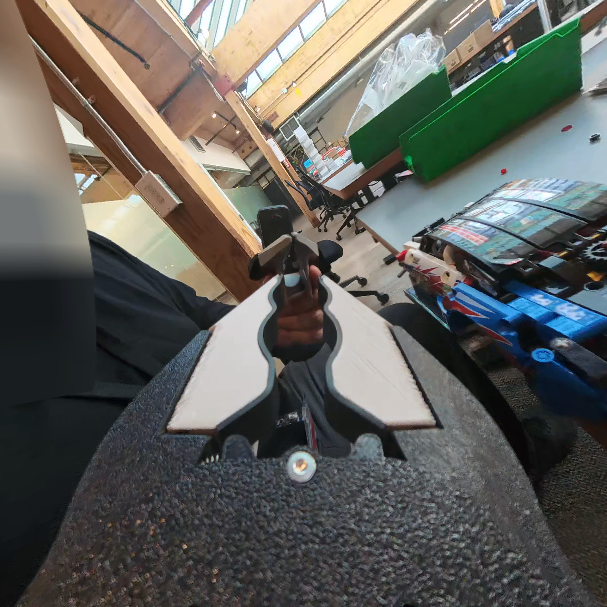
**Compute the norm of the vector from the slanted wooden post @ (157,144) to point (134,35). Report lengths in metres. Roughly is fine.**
4.10 m.

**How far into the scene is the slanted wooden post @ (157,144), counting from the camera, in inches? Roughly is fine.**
31 in.

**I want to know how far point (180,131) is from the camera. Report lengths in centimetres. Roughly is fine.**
488 cm.

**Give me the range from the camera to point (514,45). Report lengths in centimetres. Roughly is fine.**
235 cm.

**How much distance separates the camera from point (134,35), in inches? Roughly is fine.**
125 in.

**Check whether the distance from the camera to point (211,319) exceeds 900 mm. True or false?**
False.

